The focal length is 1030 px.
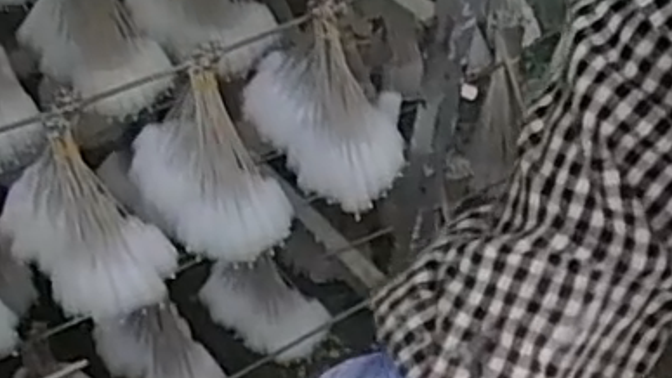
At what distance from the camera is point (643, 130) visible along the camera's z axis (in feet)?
1.33

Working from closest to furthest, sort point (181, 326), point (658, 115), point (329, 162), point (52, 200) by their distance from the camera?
point (658, 115) < point (52, 200) < point (329, 162) < point (181, 326)

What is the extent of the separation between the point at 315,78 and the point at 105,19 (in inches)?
8.94

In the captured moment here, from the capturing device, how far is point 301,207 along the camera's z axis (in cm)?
125.1

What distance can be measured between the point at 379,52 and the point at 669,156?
3.996 feet

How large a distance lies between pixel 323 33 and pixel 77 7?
11.55 inches

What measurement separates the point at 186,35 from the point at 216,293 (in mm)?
380

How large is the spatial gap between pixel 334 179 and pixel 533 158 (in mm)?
594

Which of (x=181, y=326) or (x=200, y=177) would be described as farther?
(x=181, y=326)

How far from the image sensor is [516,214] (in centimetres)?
44.2

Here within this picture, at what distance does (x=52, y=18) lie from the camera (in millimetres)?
1093

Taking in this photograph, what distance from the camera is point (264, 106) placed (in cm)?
108.4

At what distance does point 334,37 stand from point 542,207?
0.55 meters

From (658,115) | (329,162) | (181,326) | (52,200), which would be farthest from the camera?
(181,326)

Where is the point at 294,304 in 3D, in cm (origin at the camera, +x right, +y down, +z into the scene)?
(-5.4, 14.9, 133.2)

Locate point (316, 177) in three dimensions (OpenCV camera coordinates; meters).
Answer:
(-0.019, -0.011, 1.031)

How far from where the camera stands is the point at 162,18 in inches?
45.57

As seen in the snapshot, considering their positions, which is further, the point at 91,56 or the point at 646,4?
the point at 91,56

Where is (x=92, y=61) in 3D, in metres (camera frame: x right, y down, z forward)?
(-0.257, -0.135, 1.079)

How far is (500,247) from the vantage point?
0.43 m

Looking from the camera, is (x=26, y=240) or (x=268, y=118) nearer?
(x=26, y=240)

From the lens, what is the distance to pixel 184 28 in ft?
3.79

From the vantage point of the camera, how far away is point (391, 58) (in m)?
1.62
